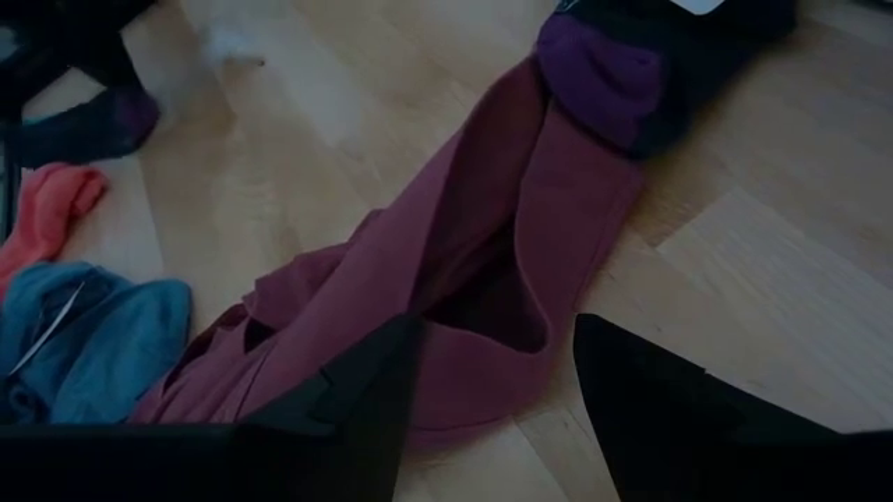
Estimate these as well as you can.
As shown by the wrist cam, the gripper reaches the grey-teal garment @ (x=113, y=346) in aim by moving down.
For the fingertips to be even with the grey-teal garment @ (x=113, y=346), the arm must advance 11 cm.
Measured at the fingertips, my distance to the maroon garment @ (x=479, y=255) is 7 cm.
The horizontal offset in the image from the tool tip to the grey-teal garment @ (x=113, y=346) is 19 cm to the left.
